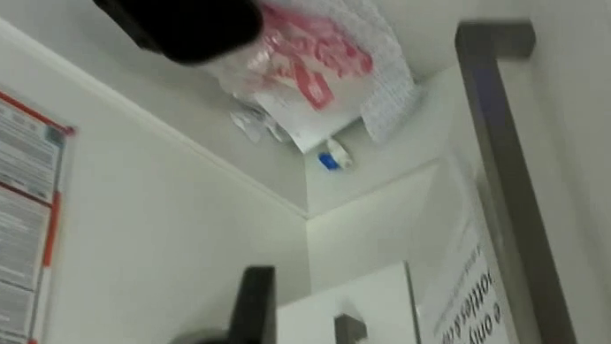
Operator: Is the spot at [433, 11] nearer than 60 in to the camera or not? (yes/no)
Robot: Yes
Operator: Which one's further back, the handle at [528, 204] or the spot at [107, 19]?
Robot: The spot at [107, 19]
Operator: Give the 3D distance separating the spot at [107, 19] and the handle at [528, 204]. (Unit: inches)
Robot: 29.6 in
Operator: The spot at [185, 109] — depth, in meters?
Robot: 0.935 m
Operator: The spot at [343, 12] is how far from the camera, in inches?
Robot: 34.9 in
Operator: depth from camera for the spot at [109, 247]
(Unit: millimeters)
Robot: 727 mm
